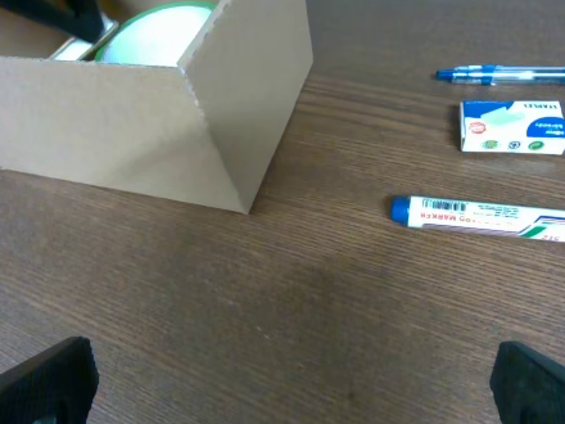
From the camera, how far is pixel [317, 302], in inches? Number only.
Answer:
8.0
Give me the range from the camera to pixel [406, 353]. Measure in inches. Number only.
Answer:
7.2
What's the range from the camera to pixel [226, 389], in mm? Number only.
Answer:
190
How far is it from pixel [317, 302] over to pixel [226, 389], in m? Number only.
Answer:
0.058
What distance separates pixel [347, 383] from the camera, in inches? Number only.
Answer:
7.2
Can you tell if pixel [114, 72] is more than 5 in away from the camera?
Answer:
Yes
